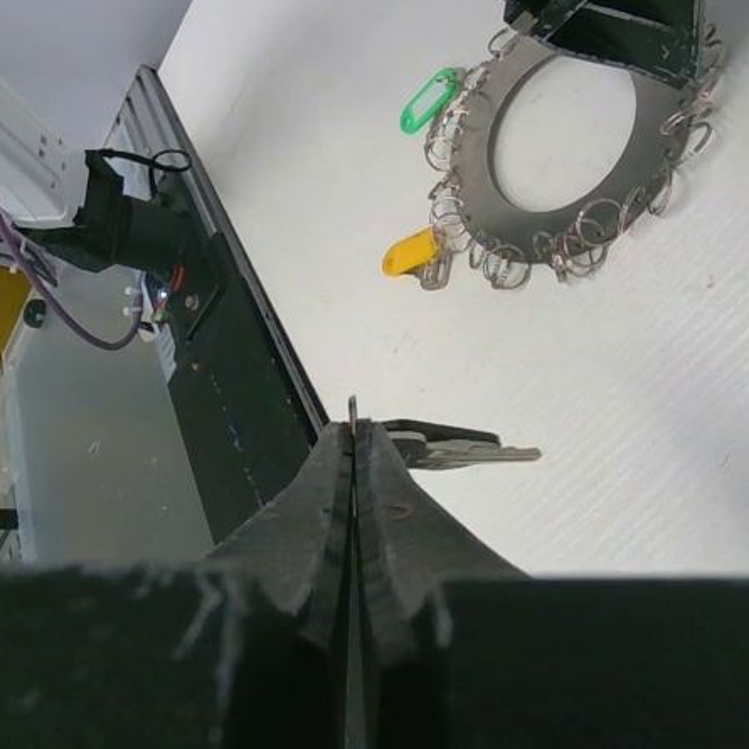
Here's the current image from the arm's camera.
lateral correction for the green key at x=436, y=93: right
